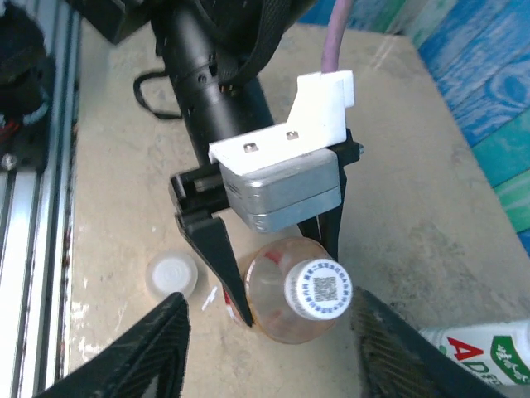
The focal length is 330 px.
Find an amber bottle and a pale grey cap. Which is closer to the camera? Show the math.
Amber bottle: pixel (277, 311), depth ≈ 18.6 cm
Pale grey cap: pixel (171, 275), depth ≈ 36.4 cm
Compare the depths: 18.6 < 36.4
Answer: amber bottle
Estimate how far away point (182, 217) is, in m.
0.184
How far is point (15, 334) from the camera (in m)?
0.326
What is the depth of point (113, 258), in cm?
38.2
